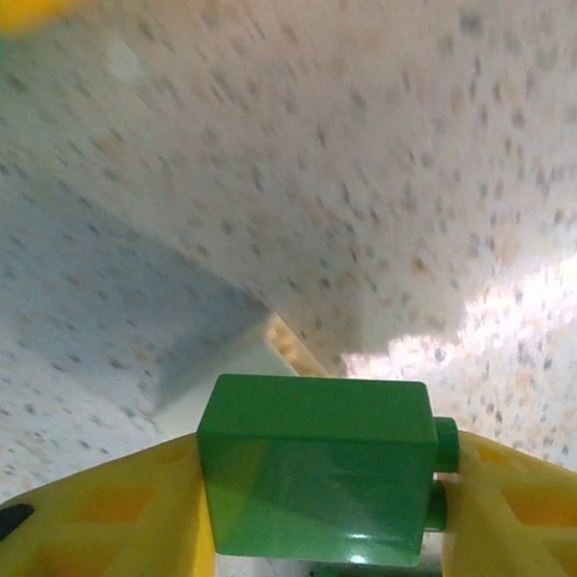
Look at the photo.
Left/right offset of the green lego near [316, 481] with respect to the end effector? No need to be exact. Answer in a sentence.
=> The sideways correction needed to align the end effector with the green lego near [316, 481] is 2 mm to the left.
